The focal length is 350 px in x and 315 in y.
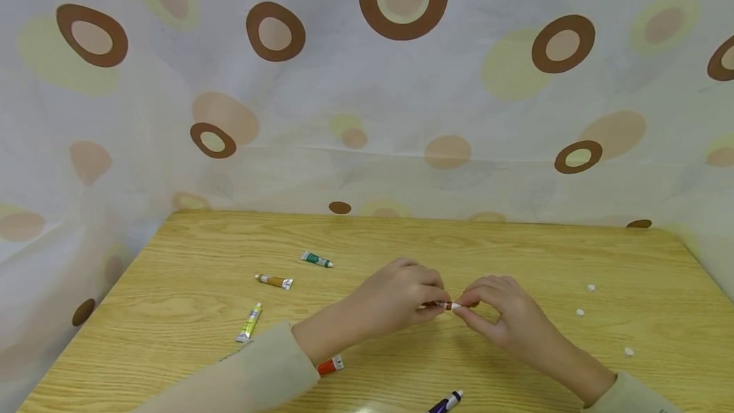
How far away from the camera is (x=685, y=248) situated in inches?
23.65

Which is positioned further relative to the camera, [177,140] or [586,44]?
[177,140]

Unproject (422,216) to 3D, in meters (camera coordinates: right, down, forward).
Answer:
(0.110, 0.022, 0.678)

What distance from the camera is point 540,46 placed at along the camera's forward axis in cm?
41.1

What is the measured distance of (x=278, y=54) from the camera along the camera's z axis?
0.441 metres

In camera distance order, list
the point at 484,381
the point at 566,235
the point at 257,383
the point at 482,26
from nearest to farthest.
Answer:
the point at 257,383 < the point at 482,26 < the point at 484,381 < the point at 566,235

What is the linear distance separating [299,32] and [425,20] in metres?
0.154

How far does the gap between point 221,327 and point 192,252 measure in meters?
0.181

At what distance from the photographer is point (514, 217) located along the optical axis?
2.142ft

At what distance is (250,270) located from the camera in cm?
59.8

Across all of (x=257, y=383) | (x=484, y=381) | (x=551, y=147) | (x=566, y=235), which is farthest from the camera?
(x=566, y=235)

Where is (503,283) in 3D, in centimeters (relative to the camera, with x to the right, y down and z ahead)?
(16.3, 10.2, 40.7)

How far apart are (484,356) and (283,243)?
0.393m

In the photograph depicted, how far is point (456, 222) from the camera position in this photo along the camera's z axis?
0.669m

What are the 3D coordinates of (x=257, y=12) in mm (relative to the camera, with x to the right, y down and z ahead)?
(-128, -253, 409)

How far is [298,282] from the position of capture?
22.75 inches

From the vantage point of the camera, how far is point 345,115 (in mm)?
515

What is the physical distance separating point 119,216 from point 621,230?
0.905 meters

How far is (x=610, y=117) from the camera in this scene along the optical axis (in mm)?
481

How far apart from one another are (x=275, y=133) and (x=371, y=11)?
0.243 m

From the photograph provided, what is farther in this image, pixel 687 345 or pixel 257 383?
pixel 687 345

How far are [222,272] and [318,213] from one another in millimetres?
206
